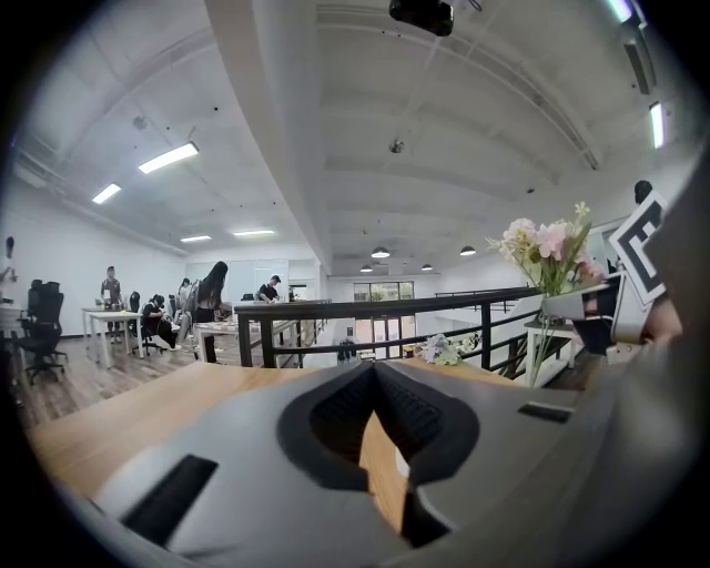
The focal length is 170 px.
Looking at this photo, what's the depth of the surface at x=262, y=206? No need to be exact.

The camera is 3.7 m from the surface at x=262, y=206.

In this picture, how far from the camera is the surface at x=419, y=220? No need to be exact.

The depth is 4.6 m.

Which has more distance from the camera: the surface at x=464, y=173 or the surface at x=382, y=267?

The more distant is the surface at x=382, y=267.

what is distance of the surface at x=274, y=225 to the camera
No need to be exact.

Around 4.6 m.

